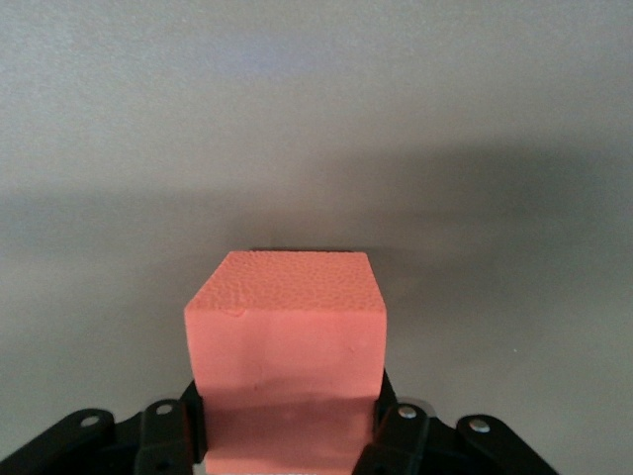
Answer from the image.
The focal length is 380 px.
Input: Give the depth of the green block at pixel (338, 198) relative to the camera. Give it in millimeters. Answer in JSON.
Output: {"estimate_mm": null}
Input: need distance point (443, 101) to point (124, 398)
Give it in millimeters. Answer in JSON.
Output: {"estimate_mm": 207}
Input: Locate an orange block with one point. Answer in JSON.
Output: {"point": [286, 355]}
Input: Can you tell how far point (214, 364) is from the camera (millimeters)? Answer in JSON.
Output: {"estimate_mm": 113}
